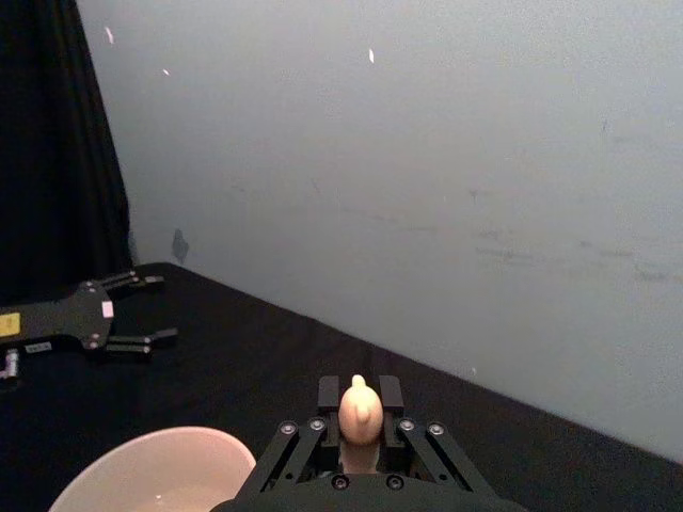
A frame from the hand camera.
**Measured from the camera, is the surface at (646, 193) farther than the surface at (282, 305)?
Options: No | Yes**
No

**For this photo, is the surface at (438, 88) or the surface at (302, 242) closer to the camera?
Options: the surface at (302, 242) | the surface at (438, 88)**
the surface at (438, 88)

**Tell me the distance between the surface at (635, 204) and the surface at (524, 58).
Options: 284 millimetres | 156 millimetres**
156 millimetres

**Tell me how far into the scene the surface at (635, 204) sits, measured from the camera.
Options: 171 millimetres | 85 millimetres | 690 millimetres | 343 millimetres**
343 millimetres

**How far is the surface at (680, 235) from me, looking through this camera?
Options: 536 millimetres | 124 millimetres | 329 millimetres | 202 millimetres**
329 millimetres

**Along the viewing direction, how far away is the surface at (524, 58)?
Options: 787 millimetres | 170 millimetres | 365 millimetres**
365 millimetres

